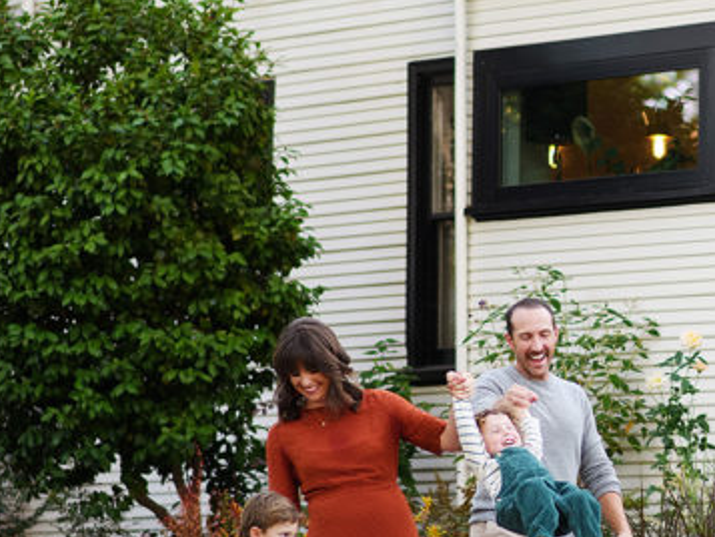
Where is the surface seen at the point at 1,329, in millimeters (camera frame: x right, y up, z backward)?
(-2187, -379, -14059)

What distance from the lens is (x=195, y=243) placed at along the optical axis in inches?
549

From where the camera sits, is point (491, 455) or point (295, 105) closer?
point (491, 455)

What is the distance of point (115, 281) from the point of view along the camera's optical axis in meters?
14.0

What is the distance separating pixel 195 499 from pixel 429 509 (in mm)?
1457

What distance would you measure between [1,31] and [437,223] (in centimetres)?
318

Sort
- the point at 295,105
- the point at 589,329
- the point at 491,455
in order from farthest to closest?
the point at 295,105 > the point at 589,329 > the point at 491,455

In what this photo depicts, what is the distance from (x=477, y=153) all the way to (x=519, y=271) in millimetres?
899

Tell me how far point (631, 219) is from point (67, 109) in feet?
11.6

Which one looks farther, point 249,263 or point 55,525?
point 55,525

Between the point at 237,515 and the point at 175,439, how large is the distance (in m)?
0.60

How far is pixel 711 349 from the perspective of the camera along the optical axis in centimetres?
1323

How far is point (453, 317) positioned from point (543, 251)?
1.58 meters

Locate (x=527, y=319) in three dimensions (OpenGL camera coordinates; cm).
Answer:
(67, -20, -880)

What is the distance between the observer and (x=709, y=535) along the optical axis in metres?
10.2

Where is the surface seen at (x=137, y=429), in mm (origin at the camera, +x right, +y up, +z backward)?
(-1361, -1000, -14059)

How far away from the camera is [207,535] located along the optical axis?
13445 millimetres

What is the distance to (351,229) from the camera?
52.1 feet

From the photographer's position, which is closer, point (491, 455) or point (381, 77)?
point (491, 455)

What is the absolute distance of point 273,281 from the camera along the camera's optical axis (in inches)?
564

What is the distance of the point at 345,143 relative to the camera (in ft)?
52.3

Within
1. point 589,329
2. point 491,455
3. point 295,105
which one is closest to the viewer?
point 491,455

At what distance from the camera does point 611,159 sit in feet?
45.6
